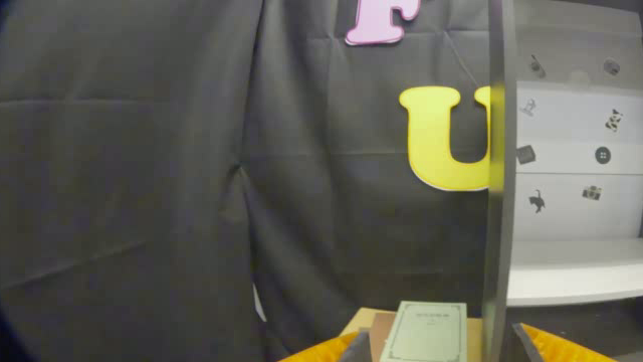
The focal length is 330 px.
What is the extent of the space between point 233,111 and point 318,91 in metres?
0.289

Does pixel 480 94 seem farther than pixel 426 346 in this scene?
Yes

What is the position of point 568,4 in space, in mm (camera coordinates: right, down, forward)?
(504, -469, 458)

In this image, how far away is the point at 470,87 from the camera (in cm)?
77.3

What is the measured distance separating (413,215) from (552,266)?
0.461 m

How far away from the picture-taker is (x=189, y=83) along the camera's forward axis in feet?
3.022

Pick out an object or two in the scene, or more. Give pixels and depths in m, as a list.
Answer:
- cabinet (594, 109): 0.485 m

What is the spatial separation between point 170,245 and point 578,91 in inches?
44.88

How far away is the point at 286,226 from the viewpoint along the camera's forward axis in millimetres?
1037

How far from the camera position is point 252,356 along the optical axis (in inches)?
38.50

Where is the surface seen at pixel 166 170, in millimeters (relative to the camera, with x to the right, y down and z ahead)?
(-468, -30, 871)

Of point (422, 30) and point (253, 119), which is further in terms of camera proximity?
point (253, 119)

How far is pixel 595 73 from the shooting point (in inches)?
18.41

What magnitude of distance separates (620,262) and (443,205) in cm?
50.8

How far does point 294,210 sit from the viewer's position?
1.023 meters

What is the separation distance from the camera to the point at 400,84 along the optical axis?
85.6cm

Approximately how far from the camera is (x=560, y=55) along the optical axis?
1.635 feet

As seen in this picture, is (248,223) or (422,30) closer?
(422,30)
